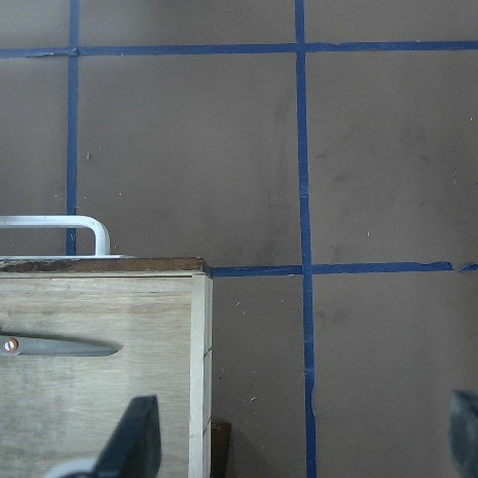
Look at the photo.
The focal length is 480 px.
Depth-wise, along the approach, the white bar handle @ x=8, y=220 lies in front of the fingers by 19.4 centimeters.
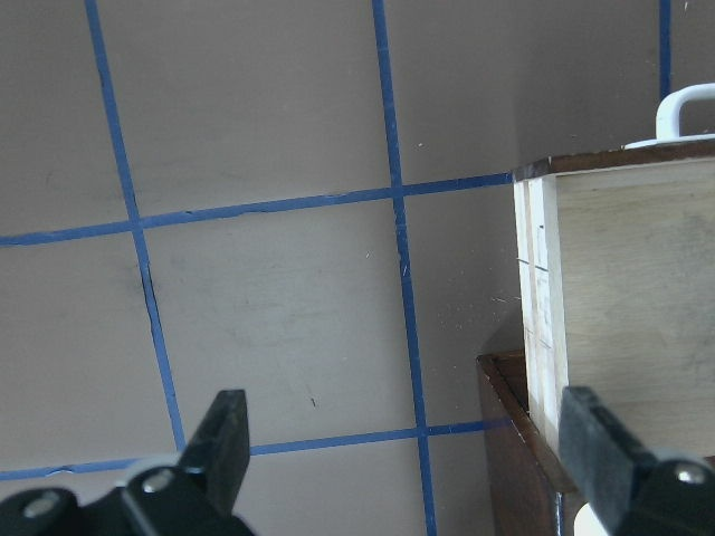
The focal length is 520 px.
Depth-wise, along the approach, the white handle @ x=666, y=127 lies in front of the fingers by 18.2 centimeters.
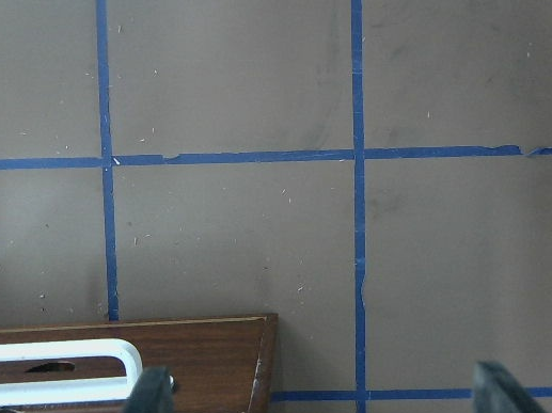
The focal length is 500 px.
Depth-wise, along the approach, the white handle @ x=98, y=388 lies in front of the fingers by 19.1 centimeters.
